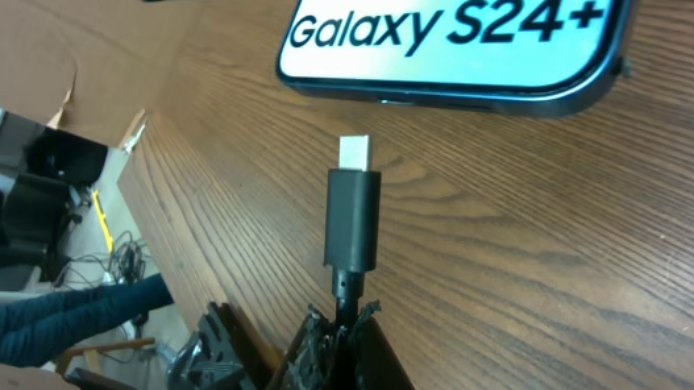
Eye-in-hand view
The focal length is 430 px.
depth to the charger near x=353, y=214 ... 9.0 centimetres.
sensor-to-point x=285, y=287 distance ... 37.5 centimetres.
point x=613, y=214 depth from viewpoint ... 22.2 centimetres.
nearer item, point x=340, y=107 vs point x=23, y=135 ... Point x=340, y=107.
